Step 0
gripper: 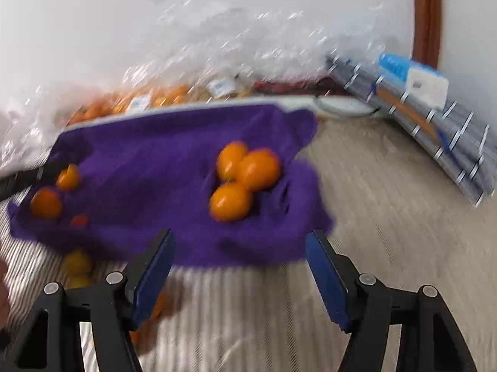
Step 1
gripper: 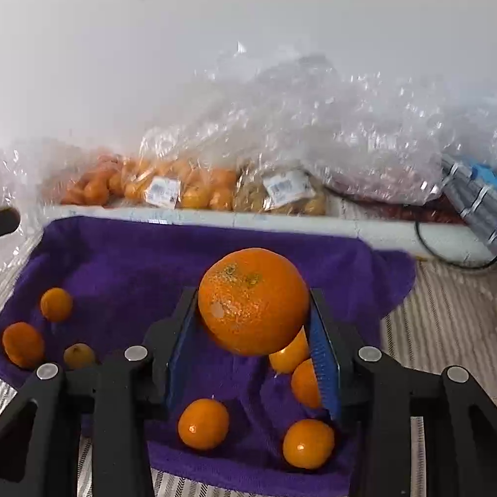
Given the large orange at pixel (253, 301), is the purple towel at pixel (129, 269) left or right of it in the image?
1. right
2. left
2. left
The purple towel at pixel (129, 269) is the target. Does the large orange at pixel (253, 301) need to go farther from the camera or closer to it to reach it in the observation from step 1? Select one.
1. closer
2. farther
2. farther
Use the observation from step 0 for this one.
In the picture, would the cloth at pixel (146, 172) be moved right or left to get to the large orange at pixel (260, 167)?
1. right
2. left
1. right
